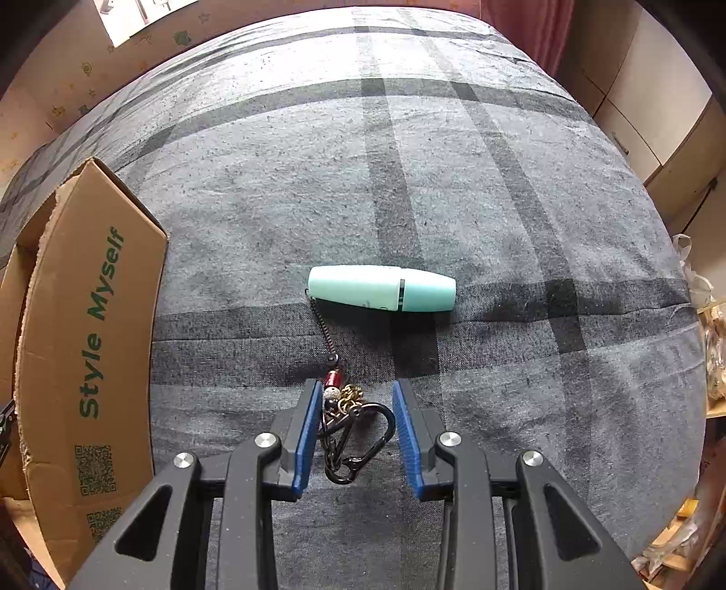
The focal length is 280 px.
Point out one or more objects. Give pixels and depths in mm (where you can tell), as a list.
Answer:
- teal tube [381,288]: 158 mm
- keychain [347,409]
- box [91,327]

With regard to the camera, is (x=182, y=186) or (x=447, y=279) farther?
(x=182, y=186)

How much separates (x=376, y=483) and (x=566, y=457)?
0.129m

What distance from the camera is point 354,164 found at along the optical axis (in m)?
0.211

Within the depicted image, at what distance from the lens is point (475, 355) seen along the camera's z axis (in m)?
0.156

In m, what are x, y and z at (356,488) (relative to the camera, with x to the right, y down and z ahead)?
(-0.001, 0.101, 0.141)

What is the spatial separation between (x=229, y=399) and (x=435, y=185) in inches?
8.42

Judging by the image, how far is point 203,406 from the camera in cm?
15.9

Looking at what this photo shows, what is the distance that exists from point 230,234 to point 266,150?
0.329ft

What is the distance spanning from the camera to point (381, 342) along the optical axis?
6.59 inches

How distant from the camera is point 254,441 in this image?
75 millimetres

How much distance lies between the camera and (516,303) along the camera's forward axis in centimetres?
16.4

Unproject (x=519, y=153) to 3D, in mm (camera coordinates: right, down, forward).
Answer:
(160, -160, 208)

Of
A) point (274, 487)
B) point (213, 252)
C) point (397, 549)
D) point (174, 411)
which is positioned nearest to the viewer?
point (274, 487)

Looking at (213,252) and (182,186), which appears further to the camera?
(182,186)

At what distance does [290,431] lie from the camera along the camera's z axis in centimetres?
8.1

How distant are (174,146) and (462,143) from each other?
33.6cm

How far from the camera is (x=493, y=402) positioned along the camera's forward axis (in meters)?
0.146
